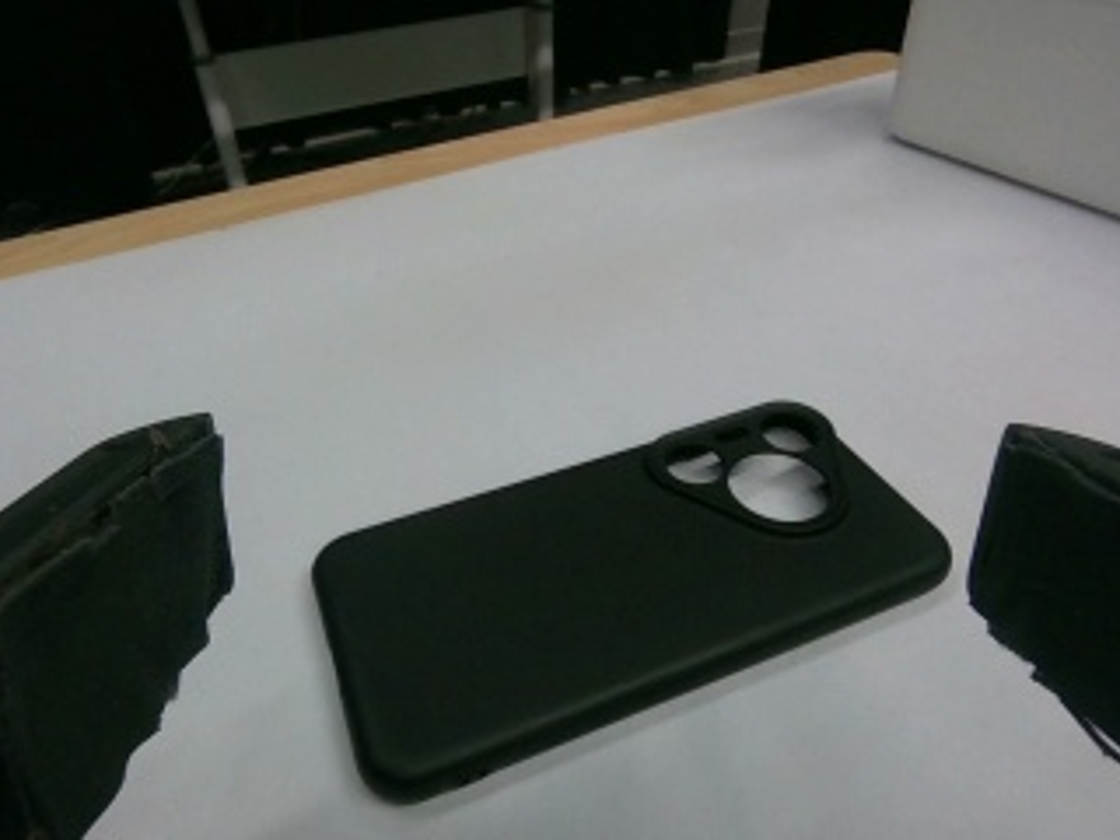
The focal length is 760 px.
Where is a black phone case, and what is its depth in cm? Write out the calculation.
Pixel: (628, 586)
Edges: (339, 681), (897, 495)
Span in the image = sqrt((897 - 339)**2 + (681 - 495)**2) = 588 px
True span ~ 16.1 cm
Distance from the camera = focal length * true span / span in the image = 760 * 16.1 / 588 = 20.8 cm
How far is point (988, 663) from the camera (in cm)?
18.9
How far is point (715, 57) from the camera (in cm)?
260.9
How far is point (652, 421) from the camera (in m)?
0.263
